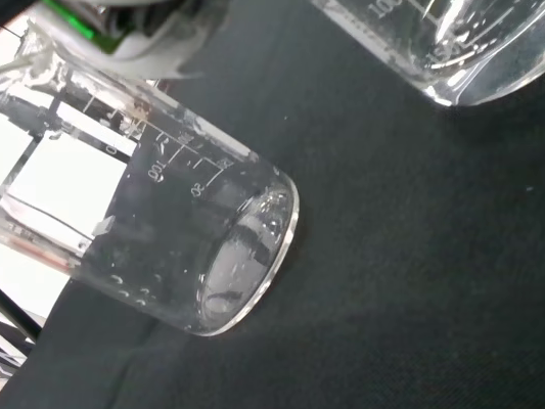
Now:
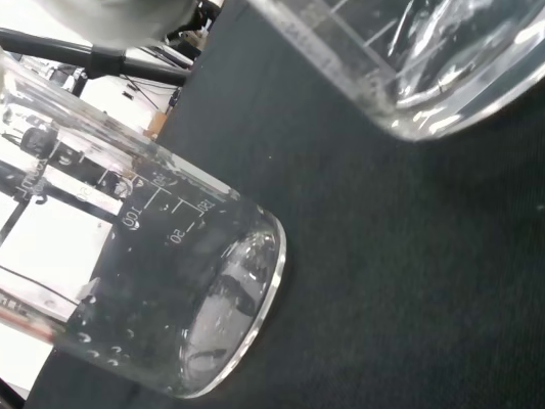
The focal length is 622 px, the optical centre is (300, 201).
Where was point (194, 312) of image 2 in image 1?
[211, 258]
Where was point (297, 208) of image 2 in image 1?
[308, 168]
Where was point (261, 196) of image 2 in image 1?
[276, 157]
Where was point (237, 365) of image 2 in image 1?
[251, 310]
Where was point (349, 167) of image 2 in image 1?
[359, 133]
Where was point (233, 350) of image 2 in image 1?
[247, 297]
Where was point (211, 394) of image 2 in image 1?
[226, 333]
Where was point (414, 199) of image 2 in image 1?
[420, 170]
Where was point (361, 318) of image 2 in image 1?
[367, 274]
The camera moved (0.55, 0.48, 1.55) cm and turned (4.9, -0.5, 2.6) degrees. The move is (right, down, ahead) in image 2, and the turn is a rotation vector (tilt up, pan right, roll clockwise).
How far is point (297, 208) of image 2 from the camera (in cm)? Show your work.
In image 1: (308, 168)
Lens distortion: small
Without the rotation = (308, 168) rotated by (-4.9, 0.5, -2.6) degrees = (313, 221)
Parallax in x = 313 - 297 = 16 px
Pixels from centre = 313 - 300 = 13 px
Depth = (focal length * move right - pixels from centre * move ahead) / parallax = (622 * 0.55 - 13 * 1.55) / 16 = (342.1 - 20.15) / 16 = 321.95 / 16 = 20.1 cm
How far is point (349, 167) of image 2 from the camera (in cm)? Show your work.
In image 1: (359, 133)
Lens distortion: small
Without the rotation = (359, 133) rotated by (-4.9, 0.5, -2.6) degrees = (362, 184)
Parallax in y = 184 - 167 = 17 px
Pixels from centre = 184 - 201 = -17 px
Depth = (focal length * move down - pixels from centre * move ahead) / parallax = (622 * 0.48 - (-17) * 1.55) / 17 = (298.56 - (-26.35)) / 17 = 324.91 / 17 = 19.1 cm
